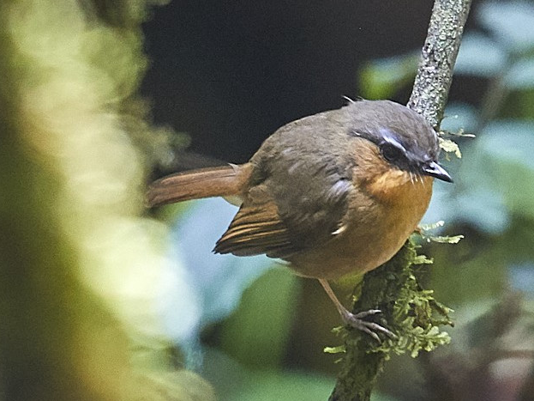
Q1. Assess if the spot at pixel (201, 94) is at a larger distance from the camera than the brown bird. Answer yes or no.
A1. yes

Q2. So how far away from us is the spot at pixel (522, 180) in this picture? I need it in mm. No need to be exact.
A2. ~497 millimeters

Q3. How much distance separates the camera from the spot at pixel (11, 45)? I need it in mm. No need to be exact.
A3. ~325 millimeters

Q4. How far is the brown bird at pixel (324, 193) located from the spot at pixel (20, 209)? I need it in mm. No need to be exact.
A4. ~103 millimeters

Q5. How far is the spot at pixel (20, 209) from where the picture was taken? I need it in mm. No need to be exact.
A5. ~334 millimeters

